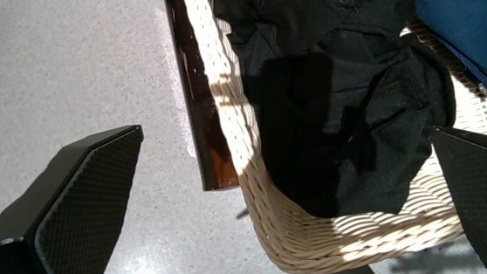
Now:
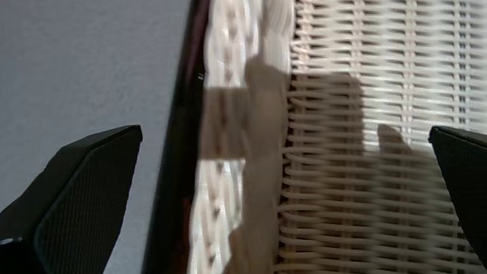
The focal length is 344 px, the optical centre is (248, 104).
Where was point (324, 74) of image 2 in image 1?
hidden
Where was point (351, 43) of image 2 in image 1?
out of view
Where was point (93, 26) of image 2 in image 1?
[83, 51]
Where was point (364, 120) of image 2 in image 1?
hidden
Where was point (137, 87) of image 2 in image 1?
[137, 85]
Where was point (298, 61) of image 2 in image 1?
hidden
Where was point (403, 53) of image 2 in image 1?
out of view
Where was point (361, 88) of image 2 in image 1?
hidden
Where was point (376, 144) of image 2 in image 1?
hidden
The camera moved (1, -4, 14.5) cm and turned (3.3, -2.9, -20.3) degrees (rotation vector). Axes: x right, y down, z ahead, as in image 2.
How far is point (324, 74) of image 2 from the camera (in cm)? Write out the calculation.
Same point in image 1: hidden, so can't triangulate
Estimated depth ≈ 16.4 cm
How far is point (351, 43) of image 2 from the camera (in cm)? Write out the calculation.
Same point in image 1: out of view, so can't triangulate
Estimated depth ≈ 16.4 cm
